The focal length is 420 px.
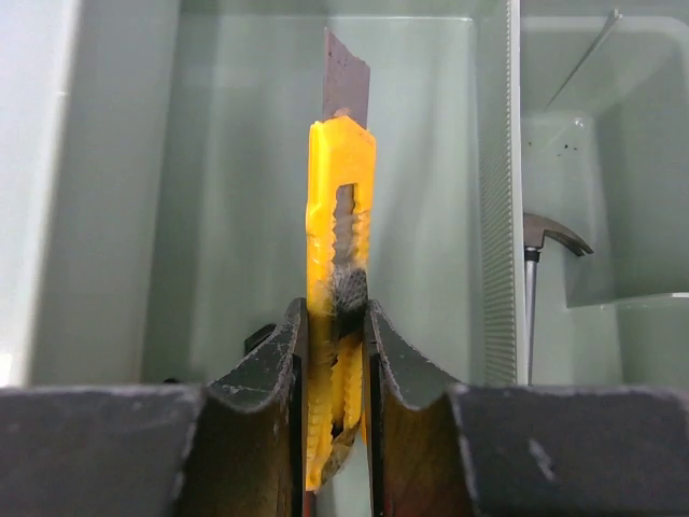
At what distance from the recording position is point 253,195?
191 millimetres

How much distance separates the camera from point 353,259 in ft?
0.406

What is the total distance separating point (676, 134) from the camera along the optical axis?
0.247m

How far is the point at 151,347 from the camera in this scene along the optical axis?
0.179 metres

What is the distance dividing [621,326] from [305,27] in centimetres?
27.5

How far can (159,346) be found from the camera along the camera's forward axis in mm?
179

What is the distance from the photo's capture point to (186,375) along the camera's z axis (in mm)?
177

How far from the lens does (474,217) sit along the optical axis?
0.600 feet

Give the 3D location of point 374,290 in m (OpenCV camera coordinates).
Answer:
(0.013, 0.013, 0.181)

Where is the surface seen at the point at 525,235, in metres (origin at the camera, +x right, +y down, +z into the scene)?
(0.129, -0.017, 0.295)

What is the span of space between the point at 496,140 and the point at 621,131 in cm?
18.4

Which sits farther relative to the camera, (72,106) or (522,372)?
(522,372)

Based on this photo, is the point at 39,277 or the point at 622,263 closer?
the point at 39,277

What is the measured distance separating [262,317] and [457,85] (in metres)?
0.137

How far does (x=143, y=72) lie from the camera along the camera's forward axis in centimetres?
11.6

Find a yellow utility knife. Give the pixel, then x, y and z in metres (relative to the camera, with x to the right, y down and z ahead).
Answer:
(339,269), at (-0.001, 0.003, 0.122)

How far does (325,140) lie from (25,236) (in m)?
0.068

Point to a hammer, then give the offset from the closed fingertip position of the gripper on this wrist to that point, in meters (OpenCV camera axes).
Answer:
[533, 280], offset (0.139, -0.003, 0.151)

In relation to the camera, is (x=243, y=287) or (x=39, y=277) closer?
(x=39, y=277)
